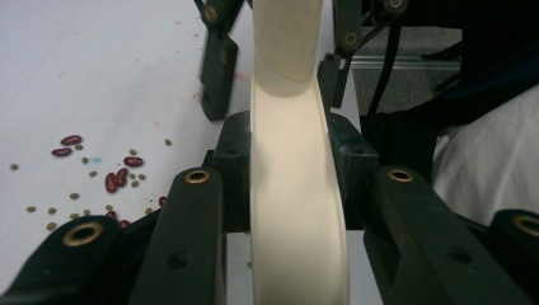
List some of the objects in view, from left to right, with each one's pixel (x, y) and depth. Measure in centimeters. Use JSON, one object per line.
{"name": "red kidney bean", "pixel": [71, 140], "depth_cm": 24.7}
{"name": "red kidney bean", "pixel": [111, 186], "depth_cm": 21.8}
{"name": "red kidney bean", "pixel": [121, 177], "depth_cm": 22.3}
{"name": "red kidney bean", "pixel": [132, 162], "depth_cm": 23.0}

